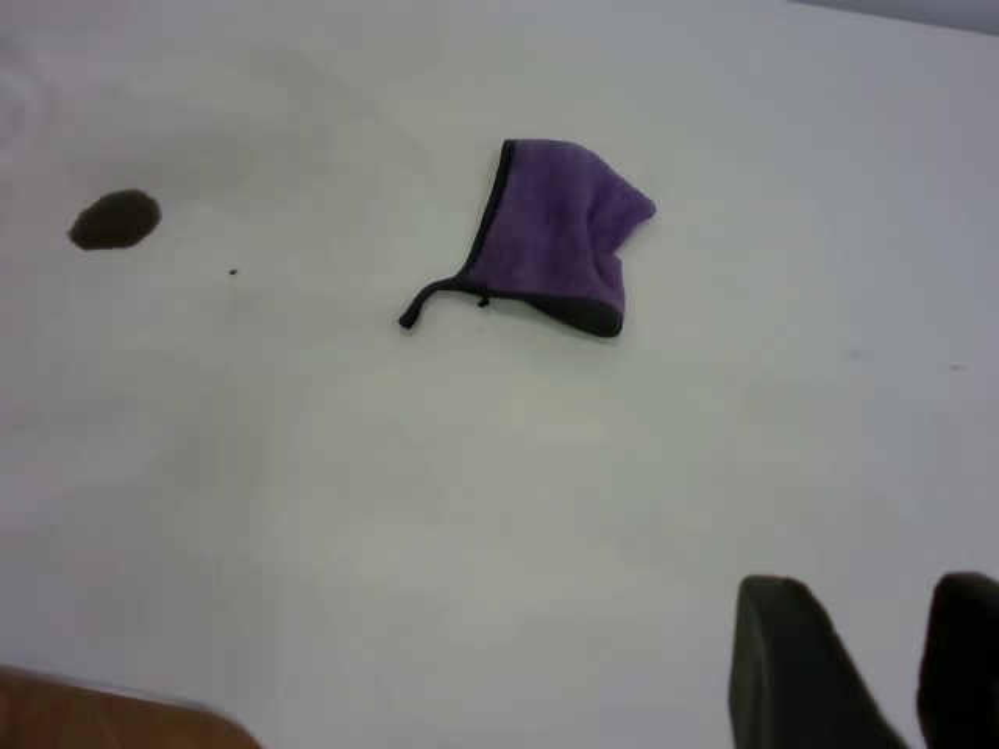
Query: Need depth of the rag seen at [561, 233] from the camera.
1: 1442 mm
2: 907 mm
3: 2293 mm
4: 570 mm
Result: 4: 570 mm
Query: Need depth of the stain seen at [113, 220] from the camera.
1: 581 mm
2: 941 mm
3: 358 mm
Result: 1: 581 mm
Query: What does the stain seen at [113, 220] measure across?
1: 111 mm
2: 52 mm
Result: 2: 52 mm
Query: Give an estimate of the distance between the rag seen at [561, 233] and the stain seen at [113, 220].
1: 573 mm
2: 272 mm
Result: 2: 272 mm
